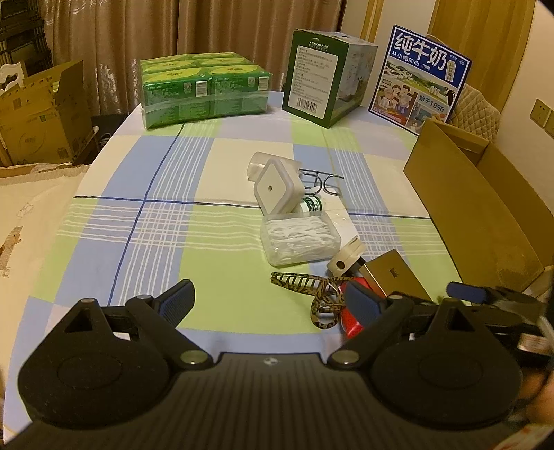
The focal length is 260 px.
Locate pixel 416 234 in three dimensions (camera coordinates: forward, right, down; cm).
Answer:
(35.5, 22.4, 2.2)

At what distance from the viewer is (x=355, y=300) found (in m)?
0.122

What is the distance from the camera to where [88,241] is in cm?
26.8

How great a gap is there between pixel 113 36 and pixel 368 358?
67.85 inches

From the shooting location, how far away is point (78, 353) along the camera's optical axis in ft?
0.161

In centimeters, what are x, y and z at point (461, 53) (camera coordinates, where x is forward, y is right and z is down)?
(52.0, 60.4, -53.1)

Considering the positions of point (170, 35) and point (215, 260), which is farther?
point (170, 35)

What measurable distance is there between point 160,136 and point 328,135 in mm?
341

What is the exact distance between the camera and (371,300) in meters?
0.105

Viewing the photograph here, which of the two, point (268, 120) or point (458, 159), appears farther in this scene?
point (268, 120)

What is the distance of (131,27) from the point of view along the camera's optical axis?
3.240 ft

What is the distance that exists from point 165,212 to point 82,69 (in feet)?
3.348

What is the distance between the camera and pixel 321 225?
0.312 m

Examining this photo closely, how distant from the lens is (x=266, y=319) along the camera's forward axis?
0.796ft

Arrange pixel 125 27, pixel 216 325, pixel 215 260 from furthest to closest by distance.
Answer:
pixel 125 27
pixel 215 260
pixel 216 325

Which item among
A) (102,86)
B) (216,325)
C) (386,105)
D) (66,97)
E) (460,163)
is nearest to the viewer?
(216,325)

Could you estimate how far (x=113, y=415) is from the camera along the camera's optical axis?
3.4 cm

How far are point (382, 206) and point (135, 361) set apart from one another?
40.1cm

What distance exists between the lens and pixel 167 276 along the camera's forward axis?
0.258 metres

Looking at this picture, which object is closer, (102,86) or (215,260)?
(215,260)

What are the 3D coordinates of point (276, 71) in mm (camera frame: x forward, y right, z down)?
(1291, 33, -843)

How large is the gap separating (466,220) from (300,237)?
253mm

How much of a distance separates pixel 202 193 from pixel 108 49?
57.89 inches
